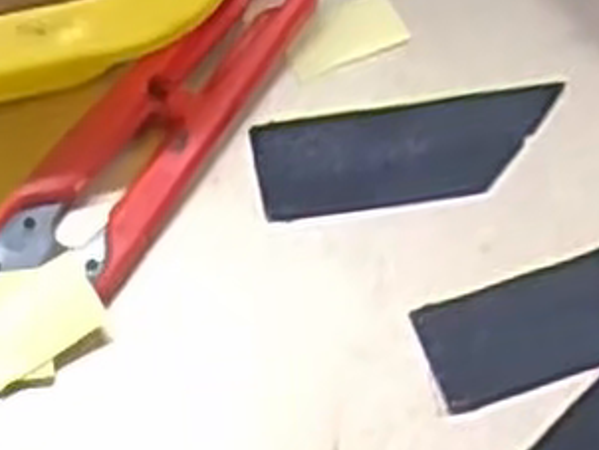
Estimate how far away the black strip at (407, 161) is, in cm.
31.5
